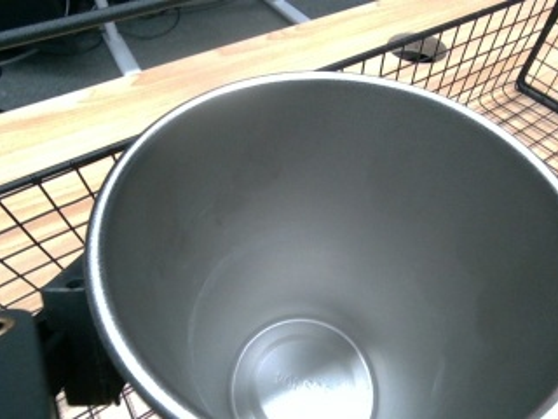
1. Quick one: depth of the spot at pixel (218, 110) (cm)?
The depth is 8.5 cm.
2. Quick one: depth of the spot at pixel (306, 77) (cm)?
The depth is 8.7 cm.
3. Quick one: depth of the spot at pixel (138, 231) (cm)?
The depth is 7.4 cm.
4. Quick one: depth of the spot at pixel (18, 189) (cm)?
The depth is 12.6 cm.
